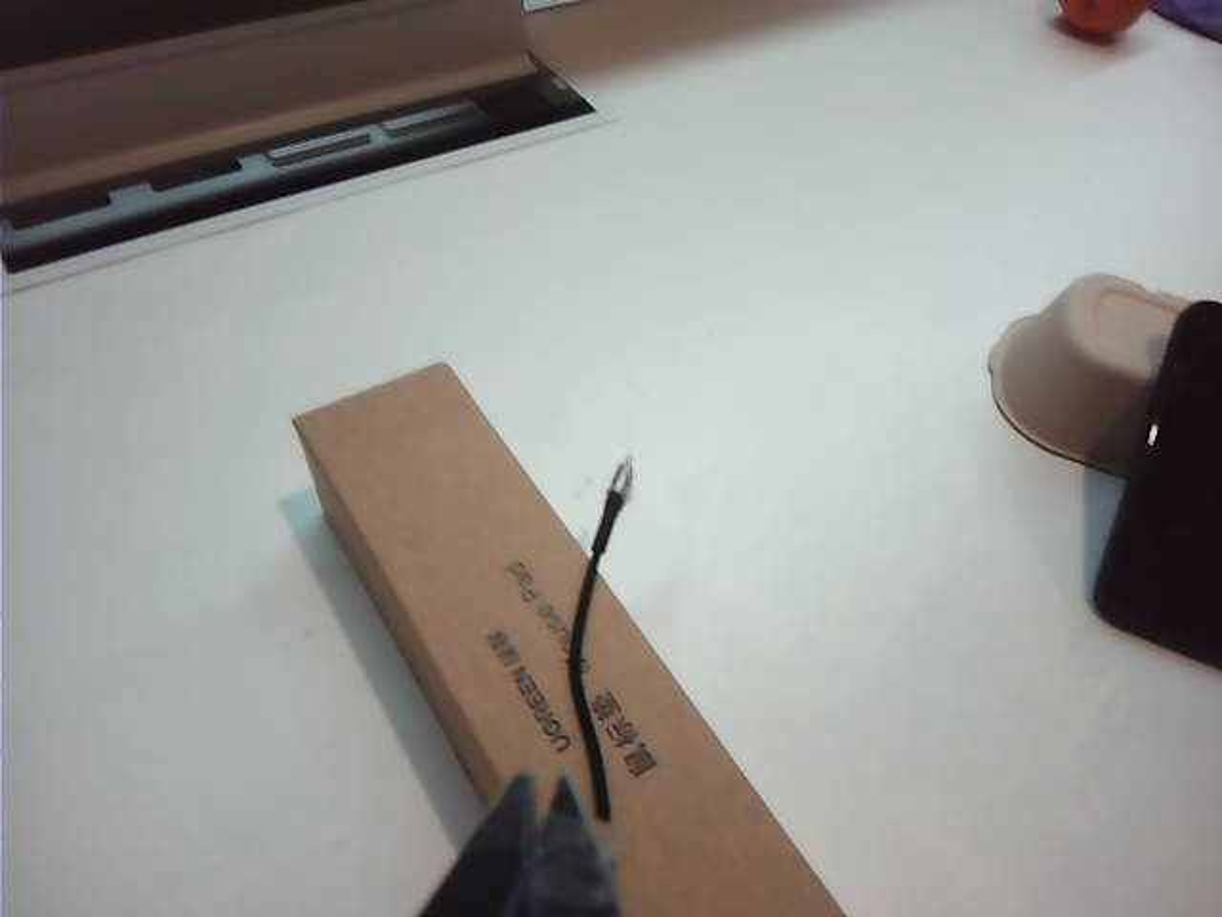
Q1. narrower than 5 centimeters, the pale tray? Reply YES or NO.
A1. NO

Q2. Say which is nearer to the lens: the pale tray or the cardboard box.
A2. cardboard box

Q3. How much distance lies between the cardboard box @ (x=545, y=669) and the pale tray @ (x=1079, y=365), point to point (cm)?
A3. 32.5

